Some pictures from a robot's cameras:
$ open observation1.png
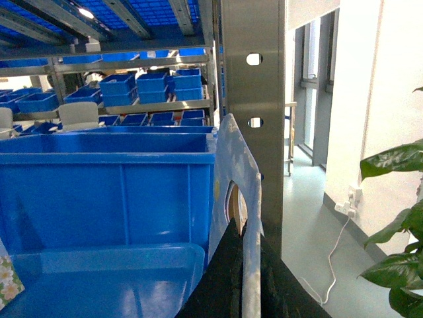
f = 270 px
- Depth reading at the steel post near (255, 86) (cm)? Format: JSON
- {"result_cm": 22.4}
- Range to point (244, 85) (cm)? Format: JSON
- {"result_cm": 22.4}
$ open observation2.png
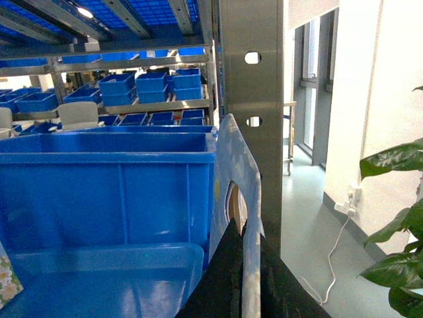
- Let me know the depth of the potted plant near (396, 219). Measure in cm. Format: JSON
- {"result_cm": 95.5}
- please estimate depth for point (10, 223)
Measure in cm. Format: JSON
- {"result_cm": 40.8}
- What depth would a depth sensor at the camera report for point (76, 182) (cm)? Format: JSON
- {"result_cm": 39.6}
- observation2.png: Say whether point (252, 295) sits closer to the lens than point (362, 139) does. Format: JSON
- {"result": true}
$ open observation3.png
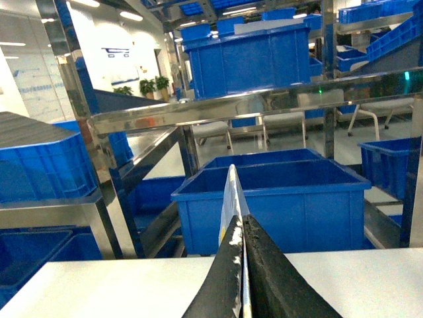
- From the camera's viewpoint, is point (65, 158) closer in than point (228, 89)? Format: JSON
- {"result": true}
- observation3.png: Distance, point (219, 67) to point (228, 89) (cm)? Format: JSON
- {"result_cm": 6.6}
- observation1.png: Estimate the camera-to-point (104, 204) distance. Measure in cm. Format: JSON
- {"result_cm": 40.6}
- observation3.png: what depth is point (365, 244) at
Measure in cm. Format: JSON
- {"result_cm": 75.4}
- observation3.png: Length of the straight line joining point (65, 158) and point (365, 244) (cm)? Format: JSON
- {"result_cm": 84.8}
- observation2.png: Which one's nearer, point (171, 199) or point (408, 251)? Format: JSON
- {"result": "point (171, 199)"}
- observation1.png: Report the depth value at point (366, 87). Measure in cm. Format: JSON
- {"result_cm": 141.7}
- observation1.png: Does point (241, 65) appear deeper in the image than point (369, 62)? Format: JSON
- {"result": false}
